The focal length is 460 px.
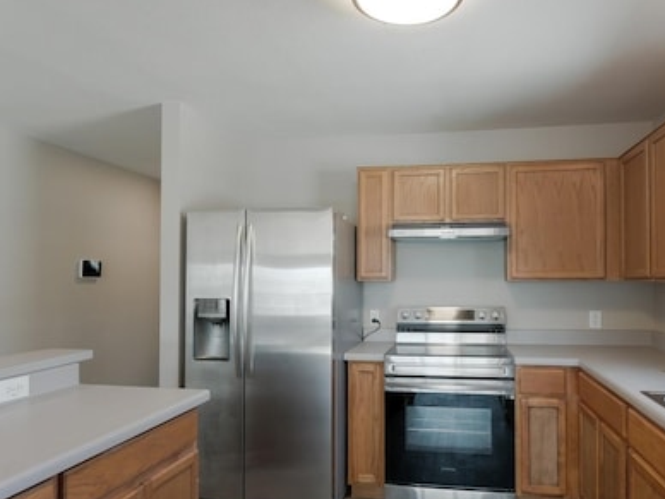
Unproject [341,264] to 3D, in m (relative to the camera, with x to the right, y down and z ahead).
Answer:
(0.07, 0.10, 2.86)

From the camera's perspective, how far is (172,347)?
114 inches

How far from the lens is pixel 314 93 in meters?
2.82

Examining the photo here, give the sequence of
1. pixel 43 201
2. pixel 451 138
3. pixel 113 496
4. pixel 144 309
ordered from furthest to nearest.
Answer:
1. pixel 144 309
2. pixel 43 201
3. pixel 451 138
4. pixel 113 496

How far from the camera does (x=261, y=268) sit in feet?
9.02

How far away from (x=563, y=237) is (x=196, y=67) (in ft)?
7.73

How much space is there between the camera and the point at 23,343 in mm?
3765

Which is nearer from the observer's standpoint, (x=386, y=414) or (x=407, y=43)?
(x=407, y=43)

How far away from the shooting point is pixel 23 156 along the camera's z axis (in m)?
3.86

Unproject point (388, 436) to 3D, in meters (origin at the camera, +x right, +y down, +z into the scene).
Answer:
(0.34, 1.12, 2.66)

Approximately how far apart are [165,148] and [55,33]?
91cm

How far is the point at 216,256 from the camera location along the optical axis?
111 inches

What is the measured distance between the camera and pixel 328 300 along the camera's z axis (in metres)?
2.65

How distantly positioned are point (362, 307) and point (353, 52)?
1.78m

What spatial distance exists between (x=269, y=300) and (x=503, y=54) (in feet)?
5.89

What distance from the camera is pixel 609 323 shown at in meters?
2.98

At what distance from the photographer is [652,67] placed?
2.25 m

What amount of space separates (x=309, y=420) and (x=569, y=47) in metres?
2.37

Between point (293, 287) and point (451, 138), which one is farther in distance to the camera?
point (451, 138)

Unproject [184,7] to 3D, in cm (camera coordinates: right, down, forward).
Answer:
(-58, -96, 200)

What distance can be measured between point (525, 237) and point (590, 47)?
1.17 m

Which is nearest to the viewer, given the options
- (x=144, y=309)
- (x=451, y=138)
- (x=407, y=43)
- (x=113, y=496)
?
(x=113, y=496)
